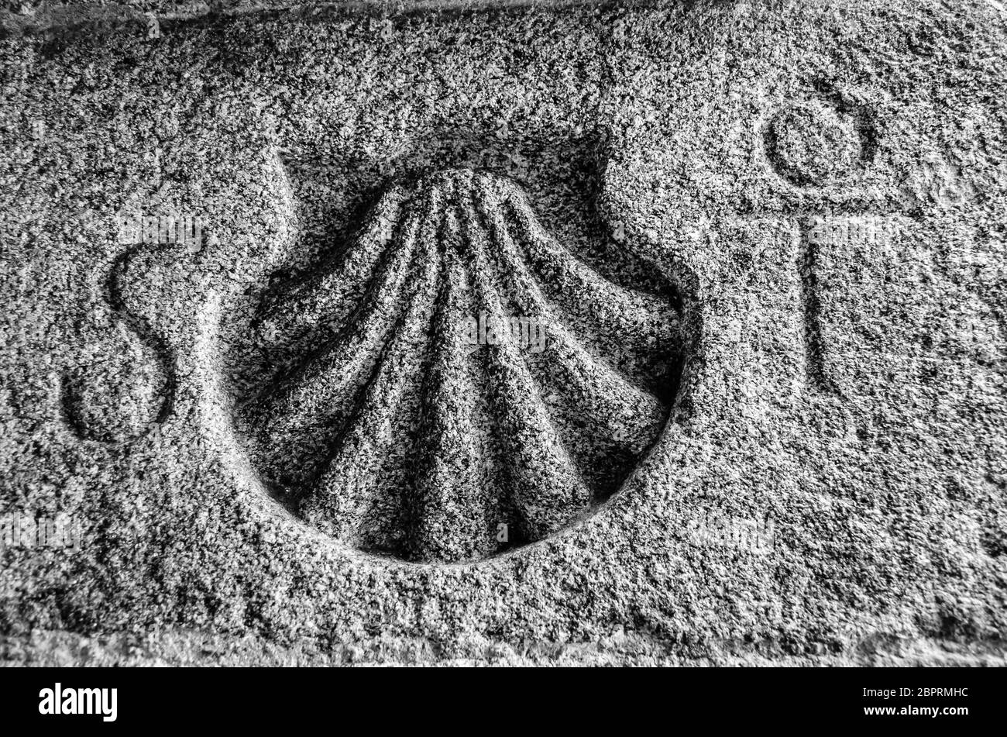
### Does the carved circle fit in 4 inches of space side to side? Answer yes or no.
Yes

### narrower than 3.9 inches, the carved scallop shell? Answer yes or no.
No

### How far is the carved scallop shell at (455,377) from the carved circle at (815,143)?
~7.7 inches

